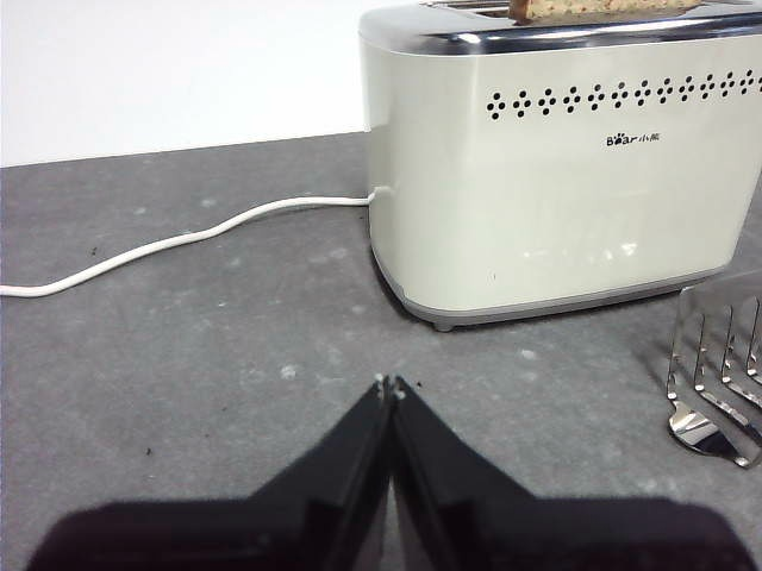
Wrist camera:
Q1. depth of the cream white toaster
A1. The z-distance from the camera to the cream white toaster is 11.3 inches.

